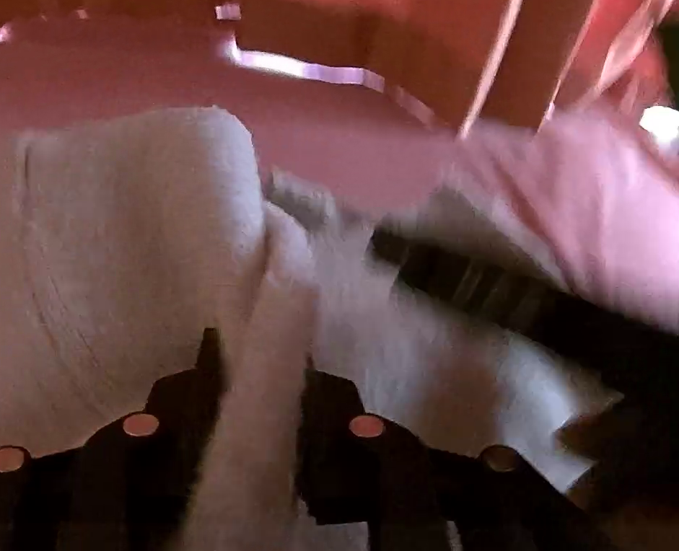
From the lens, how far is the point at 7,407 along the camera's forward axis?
14.1 cm

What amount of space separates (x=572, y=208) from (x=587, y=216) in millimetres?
21

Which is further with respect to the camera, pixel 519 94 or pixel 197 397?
pixel 519 94

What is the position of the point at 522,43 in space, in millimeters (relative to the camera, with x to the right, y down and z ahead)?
(210, -240, 411)

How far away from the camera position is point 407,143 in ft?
1.231

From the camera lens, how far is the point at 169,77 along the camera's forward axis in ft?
1.131

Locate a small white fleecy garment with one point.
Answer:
(125, 234)

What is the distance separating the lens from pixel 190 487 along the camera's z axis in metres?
0.078

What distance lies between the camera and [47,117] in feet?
0.886

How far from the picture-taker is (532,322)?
0.148 meters

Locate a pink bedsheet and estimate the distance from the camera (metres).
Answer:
[125, 82], 0.323 metres

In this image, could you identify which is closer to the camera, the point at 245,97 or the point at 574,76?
the point at 245,97

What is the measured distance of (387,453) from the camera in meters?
0.080

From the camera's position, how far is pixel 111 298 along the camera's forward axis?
166 mm

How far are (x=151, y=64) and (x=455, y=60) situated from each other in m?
0.294

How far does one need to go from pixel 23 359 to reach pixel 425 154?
33.3cm

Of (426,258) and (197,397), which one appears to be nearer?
(197,397)

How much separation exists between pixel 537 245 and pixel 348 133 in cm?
17.9

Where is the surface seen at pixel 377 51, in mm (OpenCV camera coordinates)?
(47, -232, 427)
